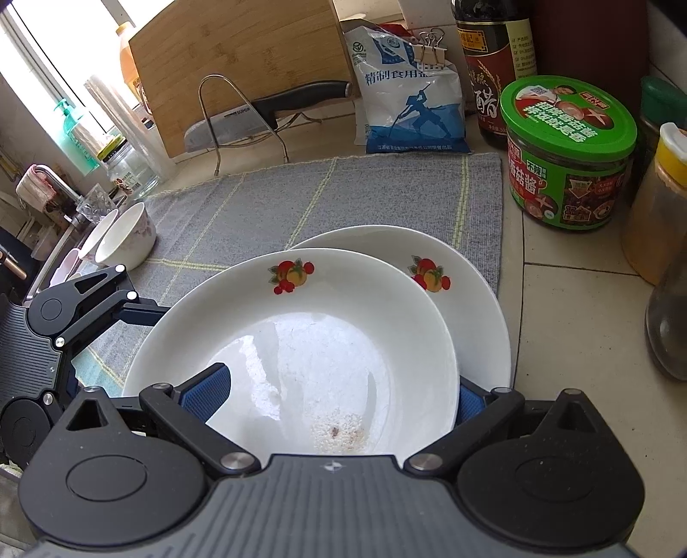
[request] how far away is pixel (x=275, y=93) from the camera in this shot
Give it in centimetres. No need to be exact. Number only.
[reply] 34
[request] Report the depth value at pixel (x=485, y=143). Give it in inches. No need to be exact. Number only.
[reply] 10
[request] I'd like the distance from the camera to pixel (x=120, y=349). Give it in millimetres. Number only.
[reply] 311
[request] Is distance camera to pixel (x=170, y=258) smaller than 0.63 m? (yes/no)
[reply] yes
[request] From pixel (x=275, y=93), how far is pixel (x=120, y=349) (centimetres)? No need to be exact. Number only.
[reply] 36
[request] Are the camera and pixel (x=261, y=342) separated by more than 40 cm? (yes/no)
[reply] no
